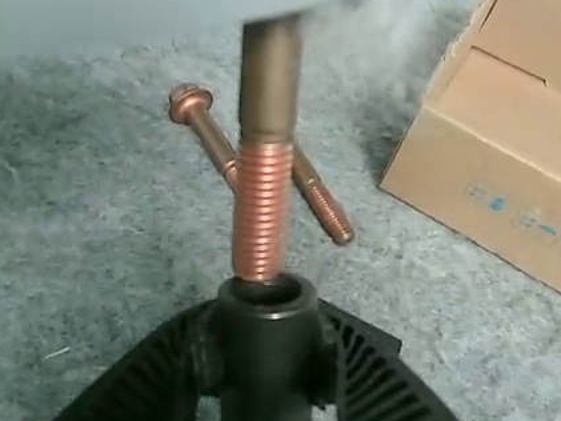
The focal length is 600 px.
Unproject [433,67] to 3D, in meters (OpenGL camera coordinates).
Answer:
(0.089, 0.083, -0.344)

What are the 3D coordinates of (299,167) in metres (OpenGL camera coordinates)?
(0.008, 0.019, -0.259)

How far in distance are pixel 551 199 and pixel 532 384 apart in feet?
0.23

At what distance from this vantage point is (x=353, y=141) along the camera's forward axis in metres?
0.29

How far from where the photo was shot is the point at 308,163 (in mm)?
261

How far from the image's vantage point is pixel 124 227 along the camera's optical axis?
0.23m

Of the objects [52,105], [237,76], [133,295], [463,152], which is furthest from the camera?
[237,76]

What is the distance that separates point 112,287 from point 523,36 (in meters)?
0.27

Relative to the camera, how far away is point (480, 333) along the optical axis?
0.23 meters

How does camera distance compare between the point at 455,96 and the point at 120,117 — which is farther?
the point at 455,96

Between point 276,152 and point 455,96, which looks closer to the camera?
point 276,152

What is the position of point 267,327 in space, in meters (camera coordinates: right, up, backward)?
(-0.002, -0.021, -0.106)

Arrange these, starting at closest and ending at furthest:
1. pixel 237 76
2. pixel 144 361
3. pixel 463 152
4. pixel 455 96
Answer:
pixel 144 361 < pixel 463 152 < pixel 237 76 < pixel 455 96

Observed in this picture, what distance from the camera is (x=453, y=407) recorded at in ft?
0.69

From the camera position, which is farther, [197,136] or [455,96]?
[455,96]

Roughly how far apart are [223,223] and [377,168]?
8.2cm

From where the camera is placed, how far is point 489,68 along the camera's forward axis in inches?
13.83

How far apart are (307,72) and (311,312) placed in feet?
0.74

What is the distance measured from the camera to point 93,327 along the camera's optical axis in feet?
0.67

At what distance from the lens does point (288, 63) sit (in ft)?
0.31

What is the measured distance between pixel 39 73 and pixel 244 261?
0.20m

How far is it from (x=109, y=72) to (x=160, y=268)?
0.363 feet

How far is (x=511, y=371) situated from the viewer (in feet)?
0.74
